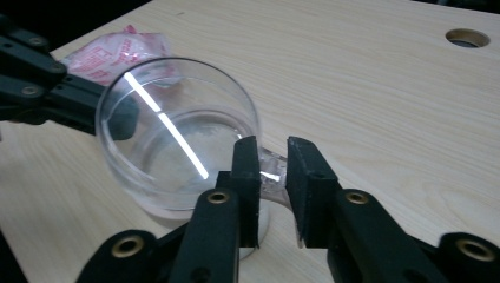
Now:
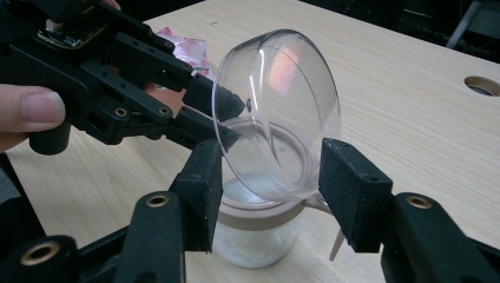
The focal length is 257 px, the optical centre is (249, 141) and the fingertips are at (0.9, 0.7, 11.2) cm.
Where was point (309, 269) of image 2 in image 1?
[283, 258]
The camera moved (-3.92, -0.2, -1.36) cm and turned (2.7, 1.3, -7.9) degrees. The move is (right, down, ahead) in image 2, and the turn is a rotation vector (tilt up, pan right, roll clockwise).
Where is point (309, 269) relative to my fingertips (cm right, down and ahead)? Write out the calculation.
Same point in image 1: (283, 258)
Lens distortion: small
Without the rotation = (283, 258) rotated by (-2.7, -1.3, 7.9) degrees = (260, 276)
Shift in x = 260 - 309 = -49 px
Pixels from centre = 260 - 249 = 11 px
Depth = (focal length × move right - pixels from centre × move ahead) / shift = (257 × (-3.92) - 11 × (-1.36)) / (-49) = (-1007.44 - (-14.96)) / (-49) = -992.48 / (-49) = 20.3 cm
Right of the camera = (x - centre x) × depth / focal length = (309 - 249) × 20.3 / 257 = 4.7 cm
Down from the camera = (y - centre y) × depth / focal length = (269 - 141) × 20.3 / 257 = 10.1 cm
From the fingertips = (right, down, depth) - fingertips = (4.7, 10.1, 20.3) - (0.9, 0.7, 11.2) = (3.8, 9.4, 9.1) cm
Is that point where the fingertips would close? no
